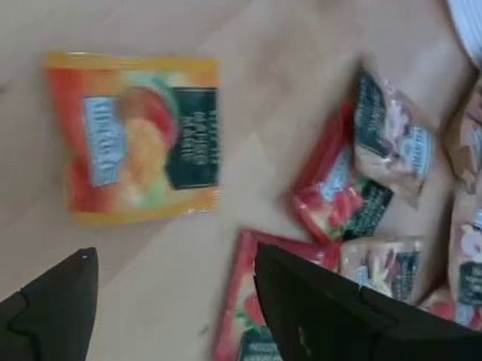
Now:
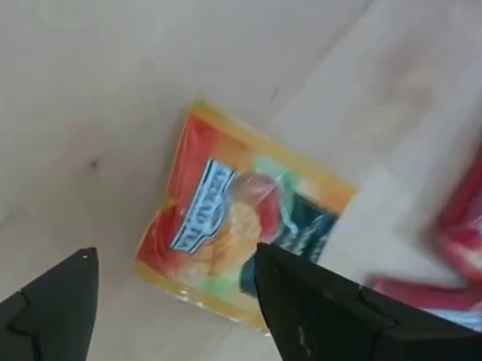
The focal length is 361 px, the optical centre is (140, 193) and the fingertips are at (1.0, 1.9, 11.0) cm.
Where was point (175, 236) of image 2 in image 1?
[93, 175]
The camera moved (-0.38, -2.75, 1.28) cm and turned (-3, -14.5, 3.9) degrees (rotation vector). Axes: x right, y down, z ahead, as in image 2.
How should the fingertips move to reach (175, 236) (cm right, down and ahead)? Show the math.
Same point in image 1: (93, 175)
Lens distortion: small
Corrected for the turn = (93, 175) rotated by (3, 14.5, -3.9) degrees = (183, 156)
Disparity in y = 156 - 236 = -80 px
Pixels from centre = 156 - 193 = -37 px
Depth = (focal length · move down - pixels from centre · move ahead) / disparity = (361 · (-2.75) - (-37) · 1.28) / (-80) = (-992.75 - (-47.36)) / (-80) = -945.39 / (-80) = 11.8 cm
Right of the camera = (x - centre x) · depth / focal length = (175 - 140) · 11.8 / 361 = 1.1 cm
Down from the camera = (y - centre y) · depth / focal length = (236 - 193) · 11.8 / 361 = 1.4 cm
Offset = (right, down, depth) - fingertips = (1.1, 1.4, 11.8) - (1.0, 1.9, 11.0) = (0.1, -0.5, 0.8) cm
Would the fingertips close on that exact spot? maybe
